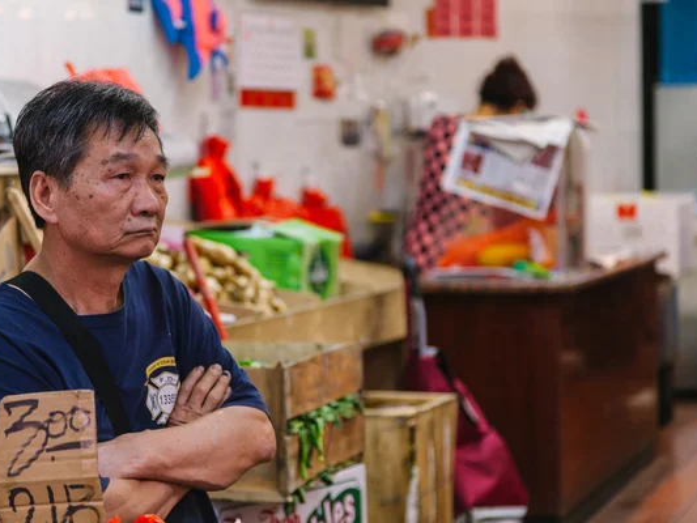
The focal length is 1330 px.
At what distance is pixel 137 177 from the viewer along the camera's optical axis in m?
2.26

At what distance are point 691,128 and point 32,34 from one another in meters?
6.50

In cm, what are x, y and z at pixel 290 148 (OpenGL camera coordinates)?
(-27, 54, -631)

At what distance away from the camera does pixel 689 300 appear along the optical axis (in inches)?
333

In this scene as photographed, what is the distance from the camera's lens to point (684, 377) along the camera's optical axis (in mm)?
8564

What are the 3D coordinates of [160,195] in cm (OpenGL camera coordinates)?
(-33, 12, -231)

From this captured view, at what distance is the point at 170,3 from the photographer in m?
5.13

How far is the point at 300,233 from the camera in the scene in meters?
4.85

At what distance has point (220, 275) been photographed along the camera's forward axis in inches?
171

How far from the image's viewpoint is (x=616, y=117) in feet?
31.5

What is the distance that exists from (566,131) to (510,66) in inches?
55.3

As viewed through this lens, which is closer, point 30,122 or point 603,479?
point 30,122

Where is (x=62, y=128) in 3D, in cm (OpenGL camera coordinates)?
(-48, 22, -220)

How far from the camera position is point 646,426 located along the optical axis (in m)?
6.76

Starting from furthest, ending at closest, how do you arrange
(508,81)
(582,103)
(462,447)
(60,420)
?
(582,103) → (508,81) → (462,447) → (60,420)

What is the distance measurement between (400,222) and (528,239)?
67.9 inches

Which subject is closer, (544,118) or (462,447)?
(462,447)

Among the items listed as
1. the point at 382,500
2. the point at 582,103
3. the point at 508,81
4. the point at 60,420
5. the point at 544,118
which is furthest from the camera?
the point at 582,103

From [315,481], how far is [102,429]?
1.23m

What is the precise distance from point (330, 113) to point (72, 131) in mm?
4517

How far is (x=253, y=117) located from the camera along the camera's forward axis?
6.03 metres

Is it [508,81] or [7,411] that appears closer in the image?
[7,411]

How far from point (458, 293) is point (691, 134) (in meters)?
4.89
